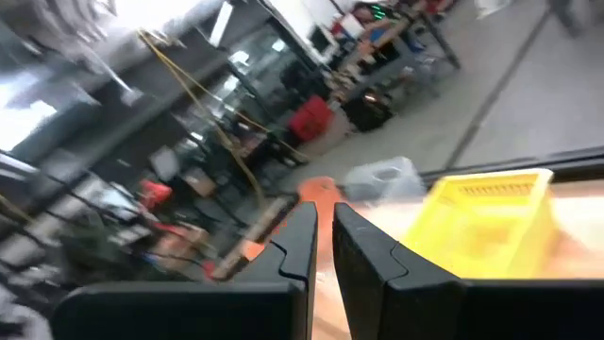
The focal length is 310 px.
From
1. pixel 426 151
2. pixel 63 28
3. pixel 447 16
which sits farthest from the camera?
pixel 447 16

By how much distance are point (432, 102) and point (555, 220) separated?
2.920 m

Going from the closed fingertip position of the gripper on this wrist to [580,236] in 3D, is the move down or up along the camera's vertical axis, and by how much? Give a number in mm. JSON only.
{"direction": "down", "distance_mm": 37}

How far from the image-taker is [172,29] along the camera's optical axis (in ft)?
11.100

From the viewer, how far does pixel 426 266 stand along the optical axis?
0.211 ft

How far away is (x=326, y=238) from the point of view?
527mm

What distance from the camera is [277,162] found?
3.942m

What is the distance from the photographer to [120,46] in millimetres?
3075

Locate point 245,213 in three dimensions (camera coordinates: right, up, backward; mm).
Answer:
(-645, -540, -3634)

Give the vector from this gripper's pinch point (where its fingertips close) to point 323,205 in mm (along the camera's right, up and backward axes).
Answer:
(30, -47, -434)

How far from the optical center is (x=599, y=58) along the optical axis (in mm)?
1764

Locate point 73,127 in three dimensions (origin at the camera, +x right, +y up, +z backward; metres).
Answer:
(-2.362, 0.417, -3.156)

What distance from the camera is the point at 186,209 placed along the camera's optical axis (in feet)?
11.277

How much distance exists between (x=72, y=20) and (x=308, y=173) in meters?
2.663

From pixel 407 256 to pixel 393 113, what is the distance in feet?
11.310

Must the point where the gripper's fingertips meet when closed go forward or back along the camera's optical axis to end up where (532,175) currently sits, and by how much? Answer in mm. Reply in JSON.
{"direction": "forward", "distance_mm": 155}

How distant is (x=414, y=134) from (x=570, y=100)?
1.102 metres

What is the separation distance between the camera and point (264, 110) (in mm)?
3849

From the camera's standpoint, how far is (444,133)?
90.35 inches

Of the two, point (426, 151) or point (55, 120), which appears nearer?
point (426, 151)

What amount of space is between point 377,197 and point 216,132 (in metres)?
3.393

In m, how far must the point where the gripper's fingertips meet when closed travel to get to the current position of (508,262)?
0.195

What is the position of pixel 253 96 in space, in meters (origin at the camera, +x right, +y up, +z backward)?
(-0.581, 0.882, -3.795)

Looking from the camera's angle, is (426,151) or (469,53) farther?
(469,53)

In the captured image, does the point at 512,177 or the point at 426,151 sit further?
the point at 426,151

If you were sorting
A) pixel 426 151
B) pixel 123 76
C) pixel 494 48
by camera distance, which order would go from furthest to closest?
1. pixel 123 76
2. pixel 494 48
3. pixel 426 151

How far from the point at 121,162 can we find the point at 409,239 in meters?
3.655
